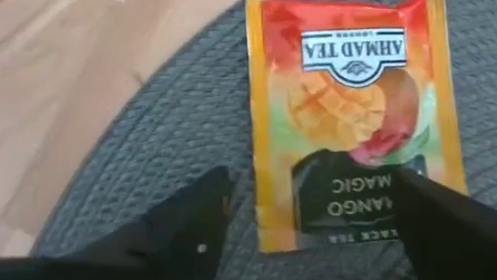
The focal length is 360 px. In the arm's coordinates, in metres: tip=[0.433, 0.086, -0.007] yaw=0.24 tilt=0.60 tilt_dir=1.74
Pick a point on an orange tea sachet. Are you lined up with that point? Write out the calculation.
Orange tea sachet: pixel (356, 115)
Where the gripper would land if it went straight down: (314, 184)
Error right in the picture ≈ 0.011 m
Error up in the picture ≈ 0.019 m
Picture right, in the arm's axes = (cos(yaw), sin(yaw)) = (cos(0.24), sin(0.24)) = (0.971, 0.238)
Picture up, in the arm's axes = (-sin(yaw), cos(yaw)) = (-0.238, 0.971)
Move = error right · picture right + error up · picture up = 0.011 · (0.971, 0.238) + 0.019 · (-0.238, 0.971) = (0.006, 0.021) m
New position = tip + move = (0.433, 0.086) + (0.006, 0.021) = (0.439, 0.107) m
Distance to move = √(0.006² + 0.021²) = 0.022 m
Lined up (within 0.02 m)? 0.022 ≥ 0.02, so no
